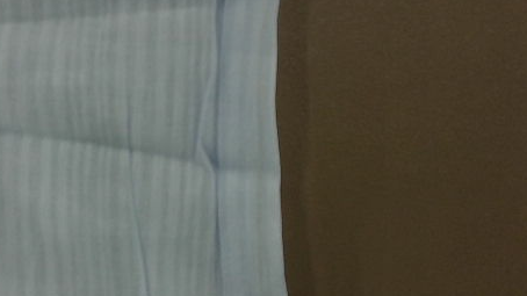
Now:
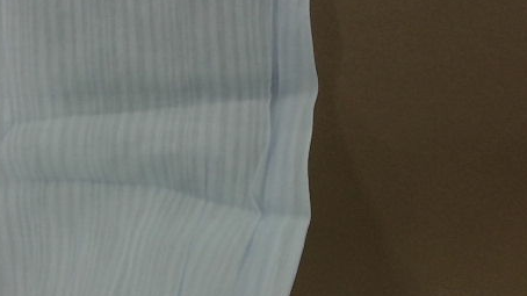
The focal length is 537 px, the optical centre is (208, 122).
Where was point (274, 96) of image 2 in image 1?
[220, 3]
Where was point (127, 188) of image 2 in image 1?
[10, 133]
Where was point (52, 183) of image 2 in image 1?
out of view
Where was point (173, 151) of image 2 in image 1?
[78, 80]
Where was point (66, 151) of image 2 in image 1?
out of view
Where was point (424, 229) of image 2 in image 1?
[425, 192]
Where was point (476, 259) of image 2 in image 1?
[493, 234]
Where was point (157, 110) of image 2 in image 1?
[55, 21]
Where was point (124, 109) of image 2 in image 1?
[7, 18]
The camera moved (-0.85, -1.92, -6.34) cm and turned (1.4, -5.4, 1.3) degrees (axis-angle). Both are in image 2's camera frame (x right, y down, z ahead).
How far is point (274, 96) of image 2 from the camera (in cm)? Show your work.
Same point in image 1: (220, 3)
Lens distortion: small
With the camera's turn undone = (220, 3) rotated by (-1.4, 5.4, -1.3) degrees = (268, 15)
Shift in y = 15 − 96 = -81 px
Pixels from centre = 15 − 122 = -107 px
Depth = (focal length × move down − pixels from centre × move ahead) ÷ shift = (537 × (-1.92) − (-107) × (-6.34)) ÷ (-81) = (-1031.04 − 678.38) ÷ (-81) = -1709.42 ÷ (-81) = 21.1 cm
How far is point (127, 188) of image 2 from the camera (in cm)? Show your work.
Same point in image 1: (10, 133)
Lens distortion: small
With the camera's turn undone = (10, 133) rotated by (-1.4, 5.4, -1.3) degrees = (66, 149)
Shift in x = 66 − 127 = -61 px
Pixels from centre = 66 − 208 = -142 px
Depth = (focal length × move right − pixels from centre × move ahead) ÷ shift = (537 × (-0.85) − (-142) × (-6.34)) ÷ (-61) = (-456.45 − 900.28) ÷ (-61) = -1356.73 ÷ (-61) = 22.2 cm
